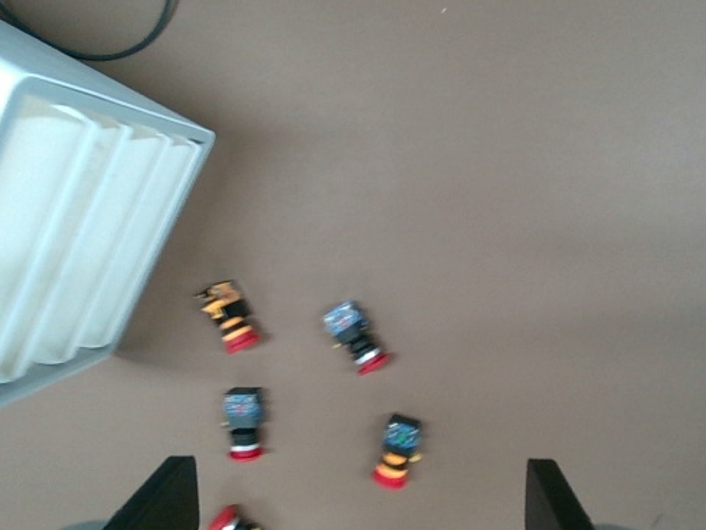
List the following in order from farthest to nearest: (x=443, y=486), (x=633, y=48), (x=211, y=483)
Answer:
1. (x=211, y=483)
2. (x=443, y=486)
3. (x=633, y=48)

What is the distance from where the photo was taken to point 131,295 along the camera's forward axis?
63.9 centimetres

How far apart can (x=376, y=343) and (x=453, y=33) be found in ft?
1.10

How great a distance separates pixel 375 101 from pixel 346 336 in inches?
9.78

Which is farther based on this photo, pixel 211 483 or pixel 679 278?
pixel 211 483

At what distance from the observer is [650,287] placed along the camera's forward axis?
22.29 inches

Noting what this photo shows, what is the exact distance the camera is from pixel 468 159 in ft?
1.91

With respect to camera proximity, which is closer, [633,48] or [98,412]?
[633,48]

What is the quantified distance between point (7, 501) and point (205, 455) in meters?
0.26

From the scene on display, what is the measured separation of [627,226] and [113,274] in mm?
531

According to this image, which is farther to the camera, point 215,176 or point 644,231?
point 215,176

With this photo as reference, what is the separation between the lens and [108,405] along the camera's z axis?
2.208ft

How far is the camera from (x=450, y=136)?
0.58 metres

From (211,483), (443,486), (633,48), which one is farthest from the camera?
(211,483)

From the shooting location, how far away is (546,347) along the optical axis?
1.932ft

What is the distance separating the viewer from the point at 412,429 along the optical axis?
59.0cm

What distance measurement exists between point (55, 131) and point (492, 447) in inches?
20.05

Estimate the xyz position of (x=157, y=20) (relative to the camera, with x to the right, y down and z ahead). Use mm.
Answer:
(-206, -259, 614)

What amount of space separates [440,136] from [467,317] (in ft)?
0.64

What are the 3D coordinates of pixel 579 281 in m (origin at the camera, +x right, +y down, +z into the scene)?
(0.242, 0.018, 0.576)

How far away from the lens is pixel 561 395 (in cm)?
59.2

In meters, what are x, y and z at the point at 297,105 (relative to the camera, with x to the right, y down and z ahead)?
(-0.057, -0.168, 0.602)

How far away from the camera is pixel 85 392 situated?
676 millimetres
